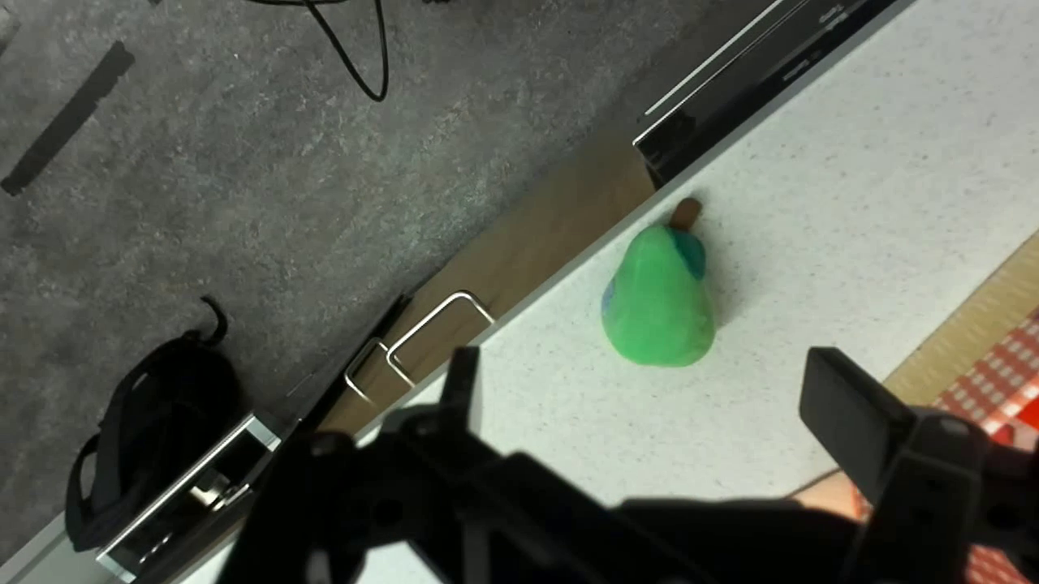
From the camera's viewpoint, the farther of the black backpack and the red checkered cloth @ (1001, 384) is the black backpack.
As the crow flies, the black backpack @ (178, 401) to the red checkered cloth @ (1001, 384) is 148.5 centimeters.
